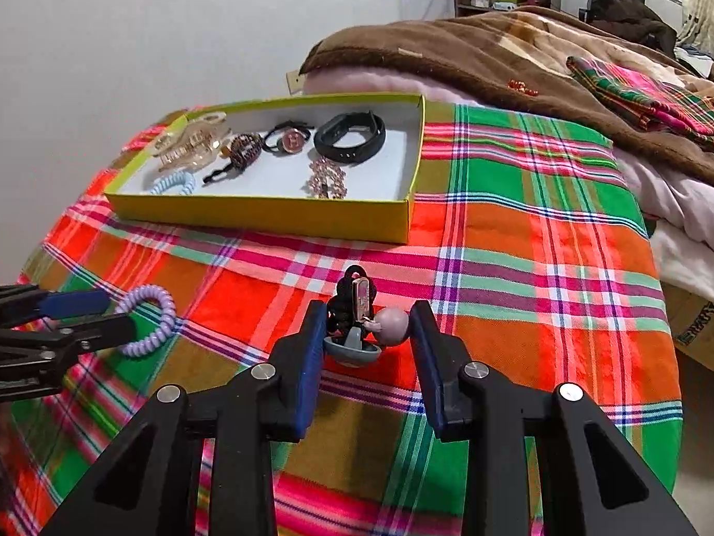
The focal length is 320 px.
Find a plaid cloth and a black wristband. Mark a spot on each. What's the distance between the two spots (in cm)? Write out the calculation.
Plaid cloth: pixel (528, 253), depth ≈ 17.2 cm
Black wristband: pixel (326, 135), depth ≈ 26.4 cm
Gap in the image plane ≈ 16.0 cm
Depth gap = 26.4 - 17.2 = 9.2 cm
Distance = √(gap in the image plane² + depth gap²) = √(16.0² + 9.2²) = 18.5 cm
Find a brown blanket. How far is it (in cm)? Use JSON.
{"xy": [476, 53], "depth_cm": 46.9}
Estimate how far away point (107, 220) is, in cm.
24.2
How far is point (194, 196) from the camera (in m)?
0.194
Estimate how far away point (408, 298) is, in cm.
16.2
